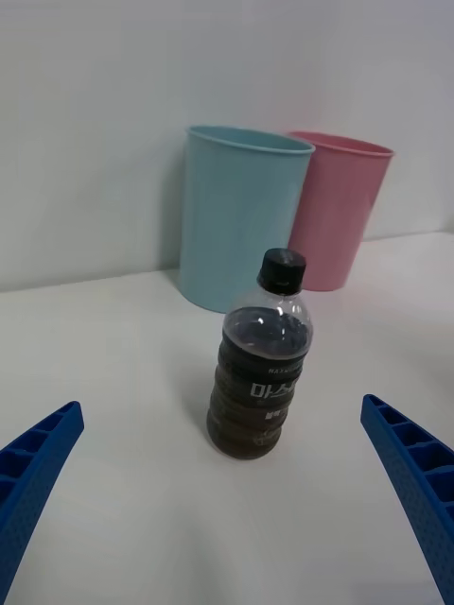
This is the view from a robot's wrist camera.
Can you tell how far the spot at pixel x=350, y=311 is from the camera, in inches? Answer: approximately 22.5 inches
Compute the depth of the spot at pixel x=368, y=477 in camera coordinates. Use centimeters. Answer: approximately 31.8 centimeters
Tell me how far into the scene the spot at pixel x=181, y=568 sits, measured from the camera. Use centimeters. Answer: approximately 24.3 centimeters
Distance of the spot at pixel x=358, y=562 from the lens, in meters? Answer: approximately 0.258 meters
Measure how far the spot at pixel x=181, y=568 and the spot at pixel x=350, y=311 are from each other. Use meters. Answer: approximately 0.428 meters
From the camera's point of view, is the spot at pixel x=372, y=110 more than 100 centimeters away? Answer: no
